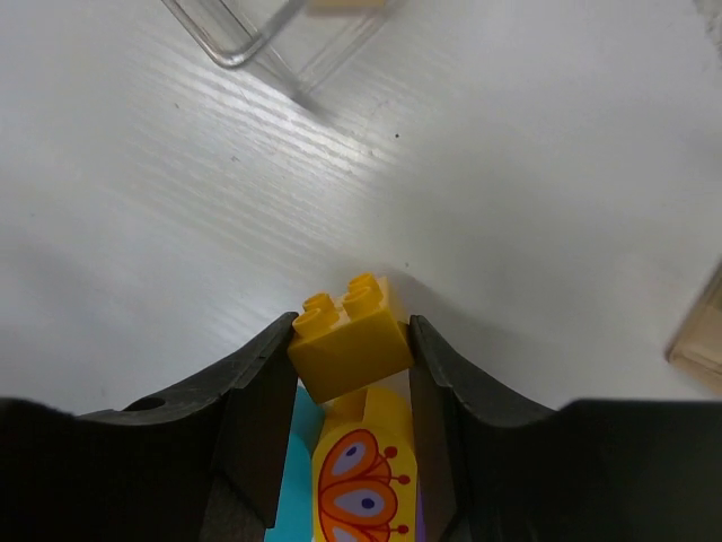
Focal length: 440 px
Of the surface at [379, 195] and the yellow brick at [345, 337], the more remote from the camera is the surface at [379, 195].
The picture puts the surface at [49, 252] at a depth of 0.180 m.
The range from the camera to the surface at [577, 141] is 0.159 m.
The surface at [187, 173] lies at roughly 0.170 m from the camera.
